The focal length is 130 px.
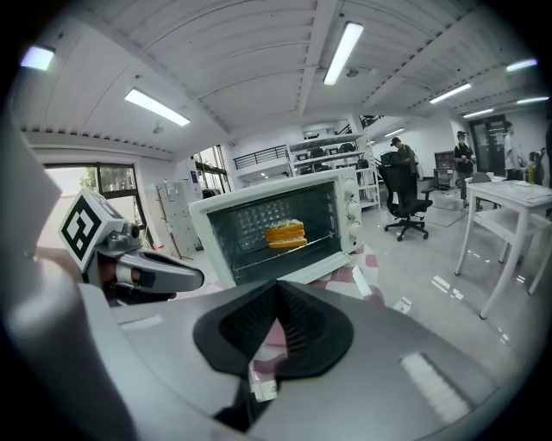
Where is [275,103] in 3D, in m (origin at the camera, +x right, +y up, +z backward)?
(-0.055, 2.466, -2.355)

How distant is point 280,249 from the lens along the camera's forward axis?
1.190ft

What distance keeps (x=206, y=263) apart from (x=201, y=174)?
3.483 metres

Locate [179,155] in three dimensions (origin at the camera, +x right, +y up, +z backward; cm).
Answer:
(-288.7, 175.7, -309.0)

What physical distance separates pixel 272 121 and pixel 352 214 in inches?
135.66

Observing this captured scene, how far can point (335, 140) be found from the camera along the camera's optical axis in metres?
2.626

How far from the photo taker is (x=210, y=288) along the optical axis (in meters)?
0.381

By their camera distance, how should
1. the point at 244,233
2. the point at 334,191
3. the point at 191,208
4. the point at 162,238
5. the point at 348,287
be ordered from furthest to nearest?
the point at 162,238 > the point at 244,233 > the point at 334,191 > the point at 348,287 > the point at 191,208

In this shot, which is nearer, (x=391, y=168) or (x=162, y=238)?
(x=391, y=168)

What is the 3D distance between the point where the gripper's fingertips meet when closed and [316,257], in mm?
290

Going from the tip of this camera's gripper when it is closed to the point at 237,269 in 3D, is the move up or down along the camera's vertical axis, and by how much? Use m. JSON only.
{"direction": "down", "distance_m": 0.084}

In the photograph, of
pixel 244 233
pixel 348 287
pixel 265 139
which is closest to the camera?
pixel 348 287

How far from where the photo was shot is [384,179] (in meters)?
1.410

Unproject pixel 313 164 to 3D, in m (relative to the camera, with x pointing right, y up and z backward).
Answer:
(0.814, 1.153, -2.818)

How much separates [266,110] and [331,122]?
2.594 metres

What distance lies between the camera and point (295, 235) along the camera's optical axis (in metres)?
0.338

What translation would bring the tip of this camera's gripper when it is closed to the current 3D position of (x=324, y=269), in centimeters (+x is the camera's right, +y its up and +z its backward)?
(13.1, -9.2, -21.4)

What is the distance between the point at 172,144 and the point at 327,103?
4084 millimetres

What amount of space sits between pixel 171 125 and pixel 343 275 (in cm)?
350.3

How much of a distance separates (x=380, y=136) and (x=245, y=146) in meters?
5.080

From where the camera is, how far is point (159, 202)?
224.3cm

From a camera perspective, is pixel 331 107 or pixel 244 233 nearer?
pixel 244 233

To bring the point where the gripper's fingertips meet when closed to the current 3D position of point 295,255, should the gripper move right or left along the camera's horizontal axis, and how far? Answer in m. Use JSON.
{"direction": "right", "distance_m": 0.056}

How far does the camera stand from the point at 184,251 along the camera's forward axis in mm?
2737

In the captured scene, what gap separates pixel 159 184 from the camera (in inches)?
88.18

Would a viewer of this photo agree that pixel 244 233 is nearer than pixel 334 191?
No

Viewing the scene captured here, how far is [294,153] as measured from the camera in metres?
2.697
